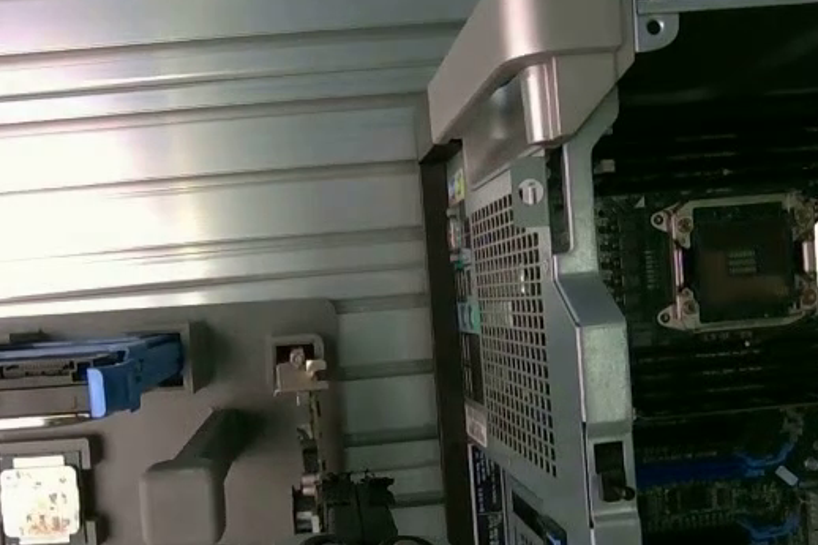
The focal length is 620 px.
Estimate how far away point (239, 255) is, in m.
0.367
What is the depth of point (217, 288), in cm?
36.8
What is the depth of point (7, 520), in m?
0.345
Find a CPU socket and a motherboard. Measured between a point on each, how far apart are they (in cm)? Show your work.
CPU socket: pixel (741, 251), depth: about 35.3 cm
Motherboard: pixel (709, 193), depth: about 35.3 cm
Gap across the image: about 3.8 cm
Depth gap = 35.3 - 35.3 = 0.0 cm
Distance = sqrt(gap across the image^2 + depth gap^2) = sqrt(3.8^2 + 0.0^2) = 3.8 cm
